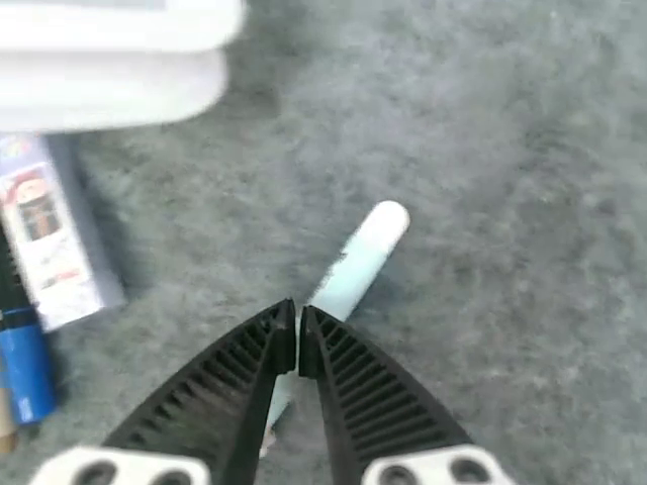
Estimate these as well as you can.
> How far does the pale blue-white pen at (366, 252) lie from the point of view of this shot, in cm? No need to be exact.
roughly 14 centimetres
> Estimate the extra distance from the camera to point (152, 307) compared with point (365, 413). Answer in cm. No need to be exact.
roughly 5 centimetres
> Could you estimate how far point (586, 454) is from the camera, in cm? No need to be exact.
roughly 14 centimetres
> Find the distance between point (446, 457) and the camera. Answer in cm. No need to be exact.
roughly 8 centimetres
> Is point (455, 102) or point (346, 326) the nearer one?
point (346, 326)
